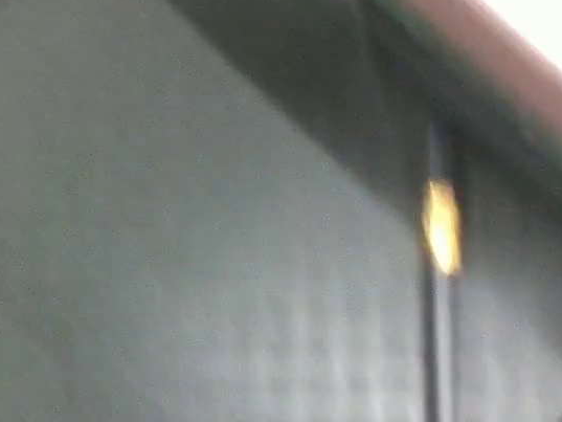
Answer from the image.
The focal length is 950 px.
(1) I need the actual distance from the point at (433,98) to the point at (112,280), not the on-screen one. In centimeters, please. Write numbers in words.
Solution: ten centimetres
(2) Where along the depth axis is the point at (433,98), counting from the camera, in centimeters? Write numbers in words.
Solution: twenty-seven centimetres
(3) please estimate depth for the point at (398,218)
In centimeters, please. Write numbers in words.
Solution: twenty-seven centimetres
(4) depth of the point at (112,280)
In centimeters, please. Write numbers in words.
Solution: twenty-six centimetres
